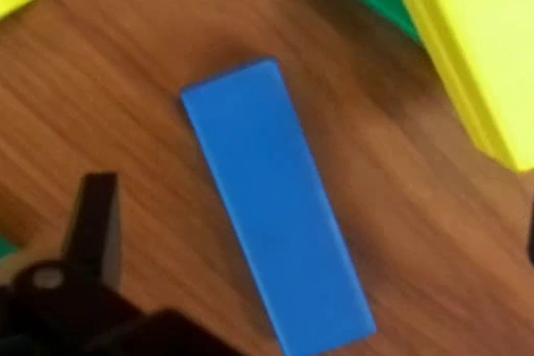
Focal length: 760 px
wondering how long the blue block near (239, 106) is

Approximately 0.089 m.

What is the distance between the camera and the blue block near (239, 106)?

Approximately 0.222 m.

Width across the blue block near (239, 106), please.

Approximately 0.029 m.

